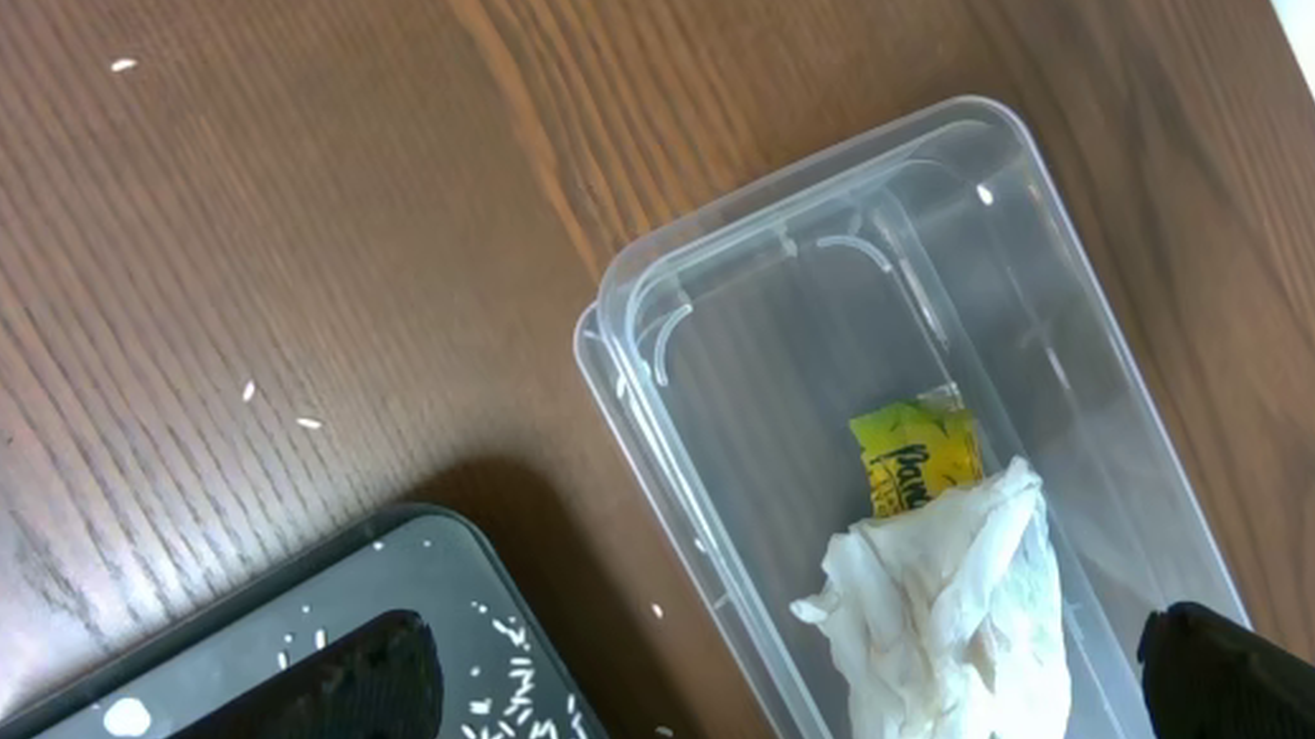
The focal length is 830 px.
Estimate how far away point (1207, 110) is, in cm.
38.9
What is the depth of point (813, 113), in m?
0.335
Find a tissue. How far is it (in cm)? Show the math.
Location: (935, 610)
Endpoints: (850, 694), (1060, 610)
Size in the image = sqrt((1060 - 850)**2 + (694 - 610)**2) = 226 px
Physical size ~ 8.8 cm
Depth = focal length * physical size / size in the image = 830 * 8.8 / 226 = 32.3 cm
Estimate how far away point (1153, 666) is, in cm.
8.9
